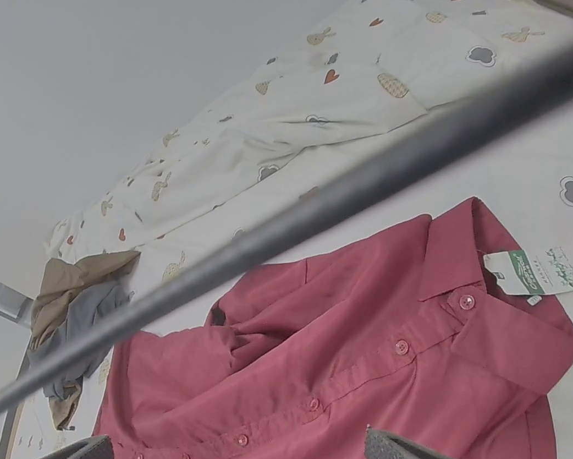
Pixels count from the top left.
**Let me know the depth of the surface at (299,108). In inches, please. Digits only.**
20.4

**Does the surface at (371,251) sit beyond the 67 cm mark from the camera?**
No.

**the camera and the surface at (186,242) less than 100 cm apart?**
Yes.

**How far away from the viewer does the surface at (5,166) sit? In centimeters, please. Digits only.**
98.5

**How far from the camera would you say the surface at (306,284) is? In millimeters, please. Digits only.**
288

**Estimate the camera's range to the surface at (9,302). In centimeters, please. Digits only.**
329.1

